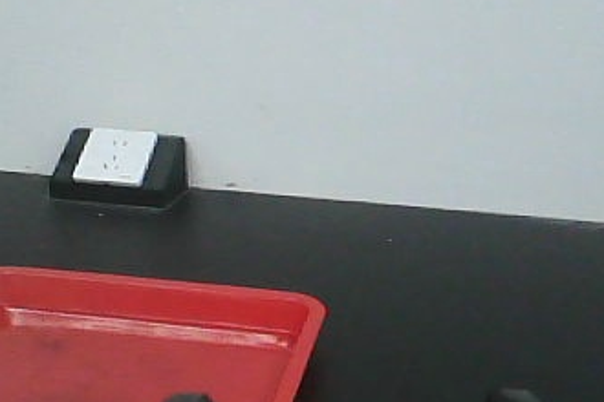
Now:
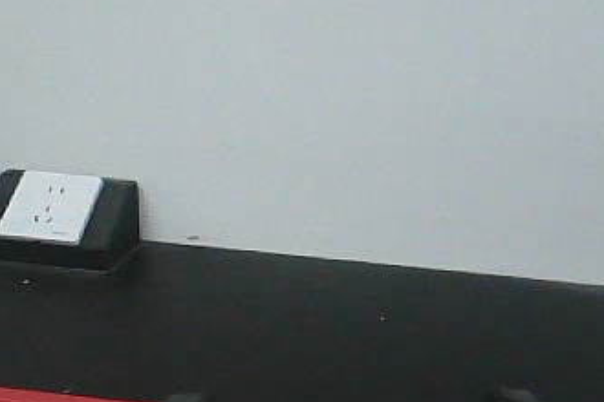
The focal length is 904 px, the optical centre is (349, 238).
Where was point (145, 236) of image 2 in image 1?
[192, 183]
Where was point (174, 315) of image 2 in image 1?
[225, 237]
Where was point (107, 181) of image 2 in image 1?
[160, 137]
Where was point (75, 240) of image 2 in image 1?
[138, 182]
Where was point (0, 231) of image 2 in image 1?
[77, 175]
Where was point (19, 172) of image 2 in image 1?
[87, 130]
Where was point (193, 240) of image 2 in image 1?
[231, 186]
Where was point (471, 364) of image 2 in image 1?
[464, 269]
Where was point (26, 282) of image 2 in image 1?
[101, 215]
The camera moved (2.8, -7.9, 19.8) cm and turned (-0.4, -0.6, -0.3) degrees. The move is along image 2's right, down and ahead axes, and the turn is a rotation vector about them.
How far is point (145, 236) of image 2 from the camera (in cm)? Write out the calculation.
Same point in image 1: (192, 183)
Lens distortion: small
Without the rotation = (192, 183) rotated by (0.4, 0.6, 0.3) degrees = (202, 176)
Shift in y = 176 - 236 = -60 px
Pixels from centre = 176 - 238 = -62 px
Depth = (focal length * move down - pixels from centre * move ahead) / shift = (904 * (-7.9) - (-62) * 19.8) / (-60) = (-7141.6 - (-1227.6)) / (-60) = -5914 / (-60) = 98.6 cm
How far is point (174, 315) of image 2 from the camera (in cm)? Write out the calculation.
Same point in image 1: (225, 237)
Lens distortion: small
Without the rotation = (225, 237) rotated by (0.4, 0.6, 0.3) degrees = (235, 230)
Shift in y = 230 - 315 = -85 px
Pixels from centre = 230 - 238 = -8 px
Depth = (focal length * move down - pixels from centre * move ahead) / shift = (904 * (-7.9) - (-8) * 19.8) / (-85) = (-7141.6 - (-158.4)) / (-85) = -6983.2 / (-85) = 82.2 cm
